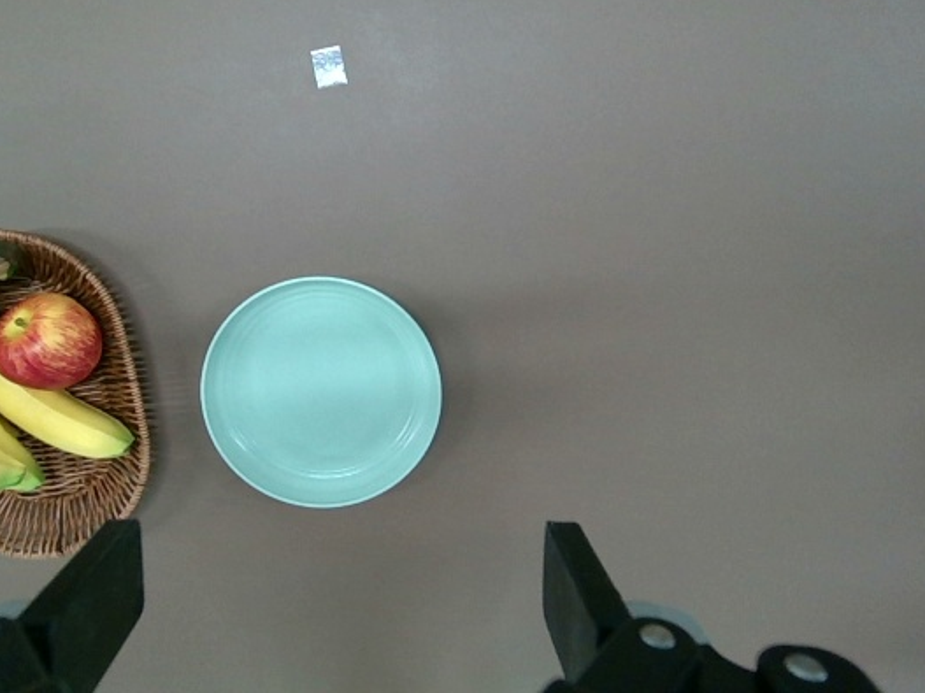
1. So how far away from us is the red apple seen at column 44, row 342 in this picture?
Around 49.9 cm.
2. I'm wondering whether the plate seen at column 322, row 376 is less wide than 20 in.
Yes
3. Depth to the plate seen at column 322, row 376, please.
It's about 57.9 cm away.
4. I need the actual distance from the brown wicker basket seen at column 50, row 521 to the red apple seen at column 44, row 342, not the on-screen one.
Approximately 19.0 cm.
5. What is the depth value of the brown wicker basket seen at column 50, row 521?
Roughly 58.6 cm from the viewpoint.
